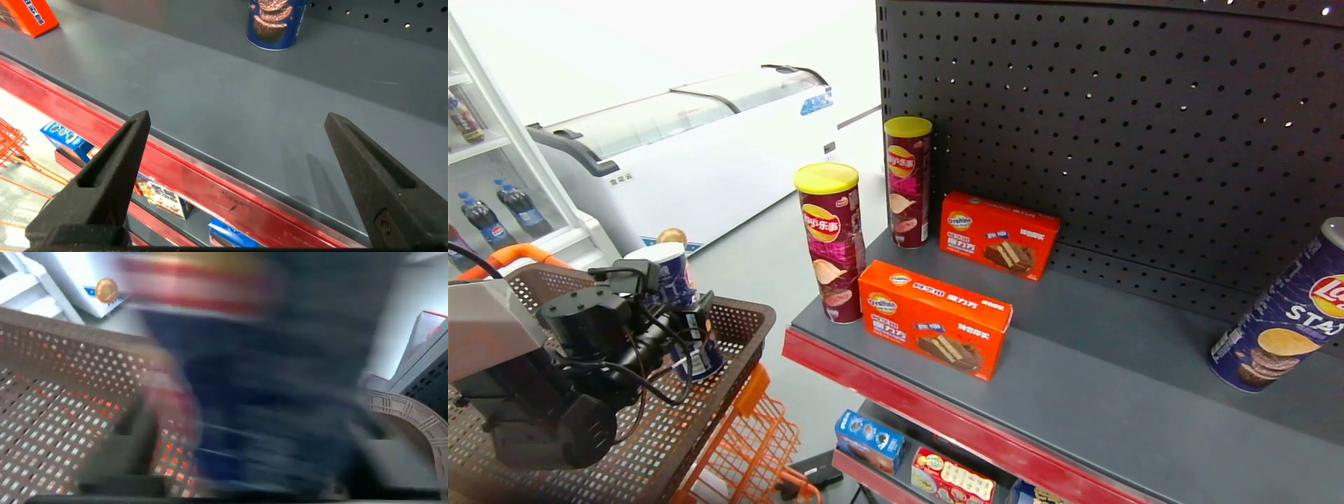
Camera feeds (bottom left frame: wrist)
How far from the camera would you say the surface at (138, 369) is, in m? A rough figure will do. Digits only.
0.22
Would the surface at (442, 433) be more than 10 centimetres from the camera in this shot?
Yes
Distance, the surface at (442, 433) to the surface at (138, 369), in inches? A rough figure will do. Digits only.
9
